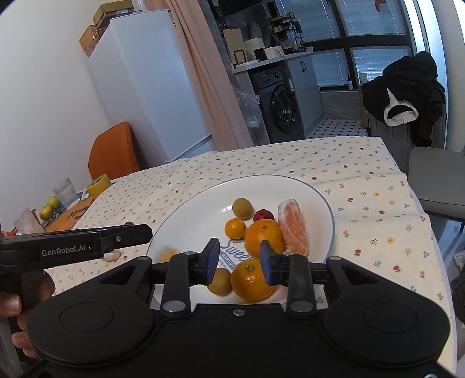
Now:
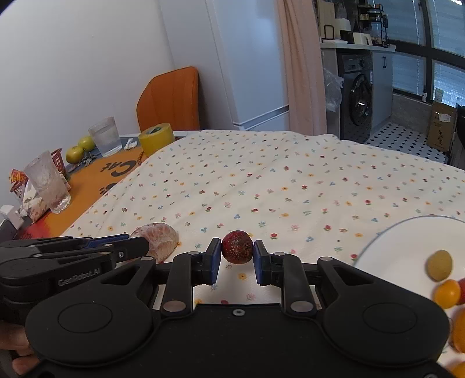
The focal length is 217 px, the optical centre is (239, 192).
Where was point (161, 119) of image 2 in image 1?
[109, 171]
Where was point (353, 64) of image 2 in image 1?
[267, 79]
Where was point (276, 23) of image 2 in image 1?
[184, 66]
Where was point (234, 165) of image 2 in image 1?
[143, 191]
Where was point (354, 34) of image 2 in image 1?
[266, 50]
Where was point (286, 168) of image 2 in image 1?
[169, 183]
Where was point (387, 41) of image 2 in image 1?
[303, 45]
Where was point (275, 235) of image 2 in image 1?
[153, 221]
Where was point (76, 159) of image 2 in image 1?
[47, 216]
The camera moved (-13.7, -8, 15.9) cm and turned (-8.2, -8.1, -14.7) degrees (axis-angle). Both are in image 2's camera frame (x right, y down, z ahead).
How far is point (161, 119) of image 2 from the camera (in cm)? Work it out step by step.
Match in image 1: (109, 171)
Lens distortion: too large to triangulate
Depth by eye ≈ 109.0 cm
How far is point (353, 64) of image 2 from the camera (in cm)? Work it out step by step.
Match in image 1: (267, 79)
Lens distortion: too large to triangulate
Depth by eye ≈ 121.5 cm
